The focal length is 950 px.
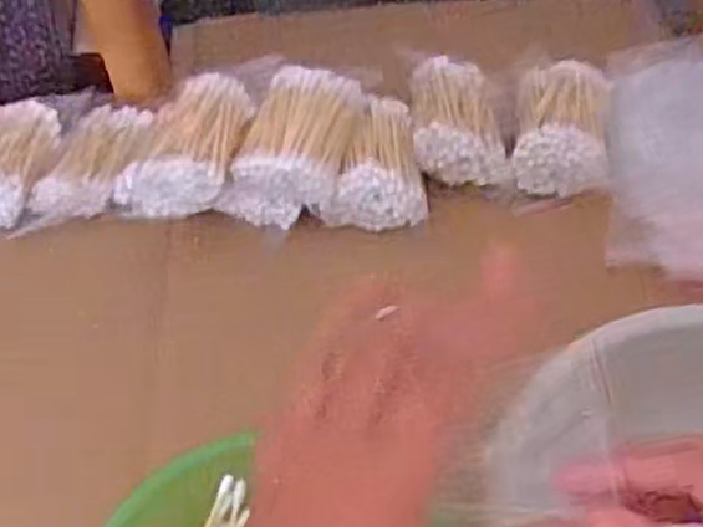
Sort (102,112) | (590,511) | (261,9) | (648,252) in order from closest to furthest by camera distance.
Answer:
(590,511) → (648,252) → (102,112) → (261,9)

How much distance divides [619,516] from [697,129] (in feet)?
1.051

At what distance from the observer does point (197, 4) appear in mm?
666

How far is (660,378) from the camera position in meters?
0.450

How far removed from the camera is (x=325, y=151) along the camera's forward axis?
20.27 inches

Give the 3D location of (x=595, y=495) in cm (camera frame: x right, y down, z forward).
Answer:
(7.6, 7.2, 30.0)

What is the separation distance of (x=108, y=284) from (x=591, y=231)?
28.2 cm

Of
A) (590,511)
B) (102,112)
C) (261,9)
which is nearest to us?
(590,511)

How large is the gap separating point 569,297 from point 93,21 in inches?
12.48

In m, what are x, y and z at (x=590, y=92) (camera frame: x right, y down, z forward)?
(0.136, -0.097, 0.548)

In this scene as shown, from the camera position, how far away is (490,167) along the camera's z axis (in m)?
0.543

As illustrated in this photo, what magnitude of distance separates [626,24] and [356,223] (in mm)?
245

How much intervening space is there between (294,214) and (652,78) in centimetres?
24.5

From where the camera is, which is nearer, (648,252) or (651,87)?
(648,252)

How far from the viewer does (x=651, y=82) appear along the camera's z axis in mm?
597

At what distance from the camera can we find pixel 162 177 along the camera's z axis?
1.633ft

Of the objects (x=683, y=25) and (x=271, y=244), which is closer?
(x=271, y=244)

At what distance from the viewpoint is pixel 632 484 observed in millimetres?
301

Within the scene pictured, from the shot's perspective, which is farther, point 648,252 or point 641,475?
point 648,252

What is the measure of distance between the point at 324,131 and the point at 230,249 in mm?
91

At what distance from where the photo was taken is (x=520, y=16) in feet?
2.175

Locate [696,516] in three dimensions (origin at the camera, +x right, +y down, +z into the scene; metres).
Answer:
(0.105, 0.077, 0.295)

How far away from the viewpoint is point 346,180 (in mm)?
519
